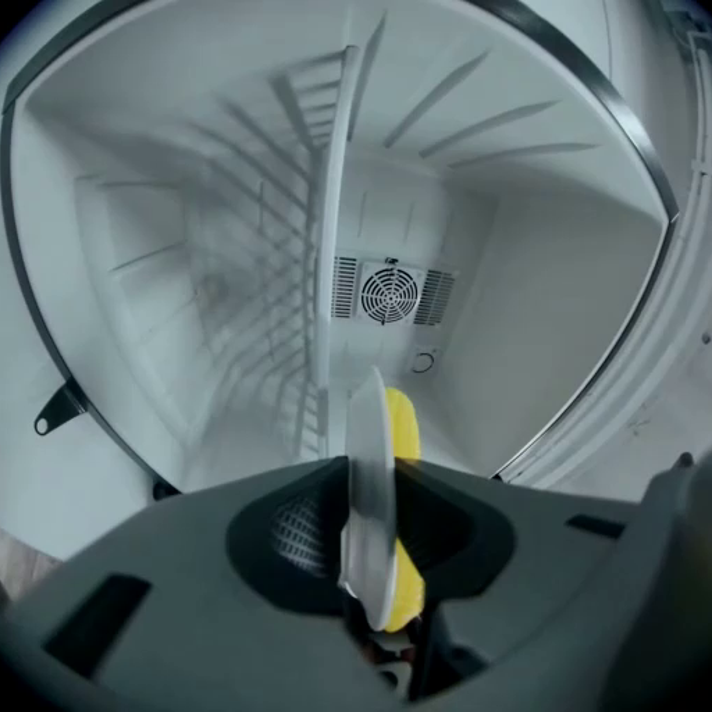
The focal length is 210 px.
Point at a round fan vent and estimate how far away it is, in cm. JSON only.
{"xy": [391, 292], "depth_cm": 27.5}
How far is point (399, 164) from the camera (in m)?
0.19
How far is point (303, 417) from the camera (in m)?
0.30
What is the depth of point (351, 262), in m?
0.26
